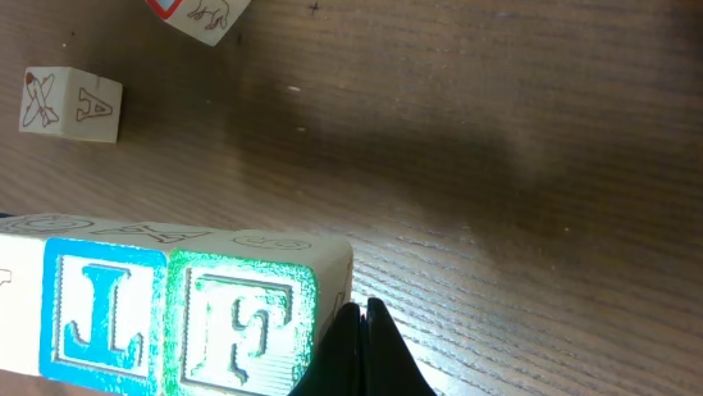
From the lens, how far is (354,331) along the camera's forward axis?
0.078 m

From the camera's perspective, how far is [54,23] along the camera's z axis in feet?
0.737

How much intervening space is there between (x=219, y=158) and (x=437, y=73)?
0.101 metres

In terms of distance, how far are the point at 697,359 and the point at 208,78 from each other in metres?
0.209

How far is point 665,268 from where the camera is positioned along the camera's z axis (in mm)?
129

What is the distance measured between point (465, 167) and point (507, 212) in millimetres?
21

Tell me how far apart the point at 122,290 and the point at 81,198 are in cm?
16.7

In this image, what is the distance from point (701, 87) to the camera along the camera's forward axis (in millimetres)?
127

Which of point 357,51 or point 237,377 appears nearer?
point 237,377

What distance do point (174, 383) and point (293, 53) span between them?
0.448ft

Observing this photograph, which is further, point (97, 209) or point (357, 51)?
point (97, 209)

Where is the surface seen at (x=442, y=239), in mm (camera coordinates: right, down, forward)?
(33, 15, 152)

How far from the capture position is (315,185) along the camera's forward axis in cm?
17.0

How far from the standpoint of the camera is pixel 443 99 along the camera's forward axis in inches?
6.02

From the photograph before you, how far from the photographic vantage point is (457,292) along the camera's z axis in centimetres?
15.0

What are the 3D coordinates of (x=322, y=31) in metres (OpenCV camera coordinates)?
(-0.012, -0.069, 0.170)

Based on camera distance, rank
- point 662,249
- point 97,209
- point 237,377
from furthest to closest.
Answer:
point 97,209 > point 662,249 > point 237,377

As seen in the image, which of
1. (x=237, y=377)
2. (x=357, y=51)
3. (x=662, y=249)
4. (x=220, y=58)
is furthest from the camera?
(x=220, y=58)

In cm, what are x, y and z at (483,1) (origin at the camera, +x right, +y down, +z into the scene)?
(4.8, -7.2, 14.9)

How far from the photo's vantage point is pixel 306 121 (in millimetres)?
172

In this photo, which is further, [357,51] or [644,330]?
[357,51]

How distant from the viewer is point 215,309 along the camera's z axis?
76mm

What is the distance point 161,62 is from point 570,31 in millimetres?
177
